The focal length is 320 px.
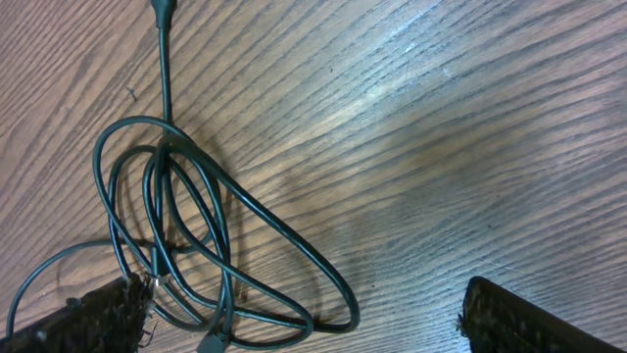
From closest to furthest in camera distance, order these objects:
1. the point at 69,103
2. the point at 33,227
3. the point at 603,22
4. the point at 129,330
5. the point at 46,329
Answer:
the point at 46,329, the point at 129,330, the point at 603,22, the point at 69,103, the point at 33,227

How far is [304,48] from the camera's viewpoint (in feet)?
0.541

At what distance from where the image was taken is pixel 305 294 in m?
0.189

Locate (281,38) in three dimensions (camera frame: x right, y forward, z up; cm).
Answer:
(-1.5, 16.8, 7.2)

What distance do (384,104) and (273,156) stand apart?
0.218 ft

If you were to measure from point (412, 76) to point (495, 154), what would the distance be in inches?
2.05

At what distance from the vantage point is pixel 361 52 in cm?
15.6

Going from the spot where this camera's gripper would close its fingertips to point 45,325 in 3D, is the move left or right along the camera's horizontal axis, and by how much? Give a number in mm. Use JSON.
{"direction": "left", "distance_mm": 53}

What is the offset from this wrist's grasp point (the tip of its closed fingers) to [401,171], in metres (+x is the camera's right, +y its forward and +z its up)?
(0.046, 0.065, 0.037)

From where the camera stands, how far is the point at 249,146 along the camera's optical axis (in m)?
0.184

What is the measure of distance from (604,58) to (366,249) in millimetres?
132

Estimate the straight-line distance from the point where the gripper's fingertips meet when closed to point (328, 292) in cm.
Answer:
9.6

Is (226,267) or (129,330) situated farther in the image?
(226,267)

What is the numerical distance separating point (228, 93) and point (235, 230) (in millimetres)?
83

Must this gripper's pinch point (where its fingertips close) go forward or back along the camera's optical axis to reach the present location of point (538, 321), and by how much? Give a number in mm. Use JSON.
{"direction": "back", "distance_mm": 29}

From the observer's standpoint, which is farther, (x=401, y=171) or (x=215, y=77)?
(x=215, y=77)

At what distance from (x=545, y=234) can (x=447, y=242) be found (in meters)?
0.042

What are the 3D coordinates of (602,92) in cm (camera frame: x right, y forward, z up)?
(12.0, 12.9, 3.4)

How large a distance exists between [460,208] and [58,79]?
0.902ft

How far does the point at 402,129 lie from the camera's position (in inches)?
6.16

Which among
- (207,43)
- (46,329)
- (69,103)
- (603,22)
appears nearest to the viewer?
(46,329)

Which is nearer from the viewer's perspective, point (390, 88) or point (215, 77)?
point (390, 88)

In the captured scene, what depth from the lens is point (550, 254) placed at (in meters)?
0.145

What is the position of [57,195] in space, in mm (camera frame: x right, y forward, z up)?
(-197, 244, -16)

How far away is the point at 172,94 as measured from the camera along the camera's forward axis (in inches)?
7.68

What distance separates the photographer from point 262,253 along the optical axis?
194 mm

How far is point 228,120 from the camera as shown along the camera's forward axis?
7.32 inches
